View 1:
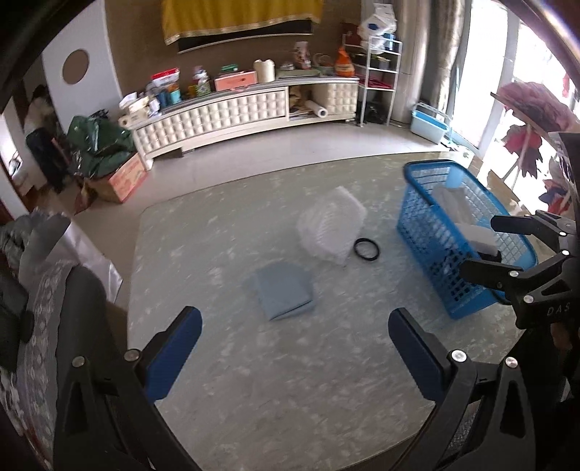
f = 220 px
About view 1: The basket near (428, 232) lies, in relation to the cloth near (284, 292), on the right side of it in the image.
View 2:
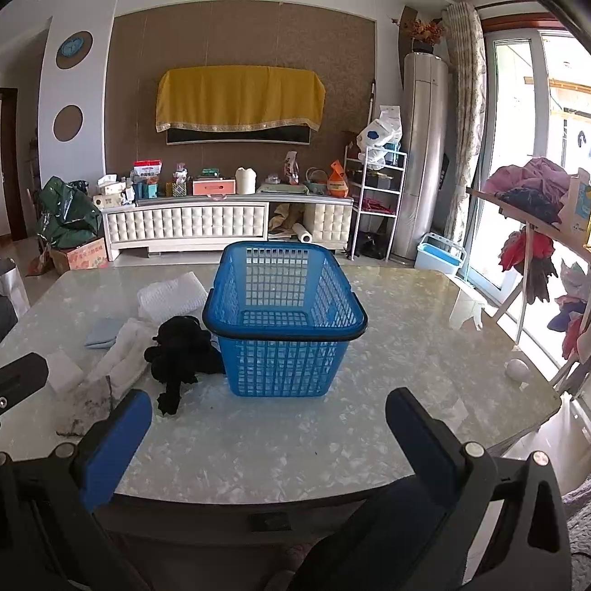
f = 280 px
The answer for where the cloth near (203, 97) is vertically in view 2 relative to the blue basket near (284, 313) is up.
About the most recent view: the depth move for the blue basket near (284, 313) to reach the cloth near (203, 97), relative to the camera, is farther
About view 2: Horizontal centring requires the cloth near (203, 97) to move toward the right.
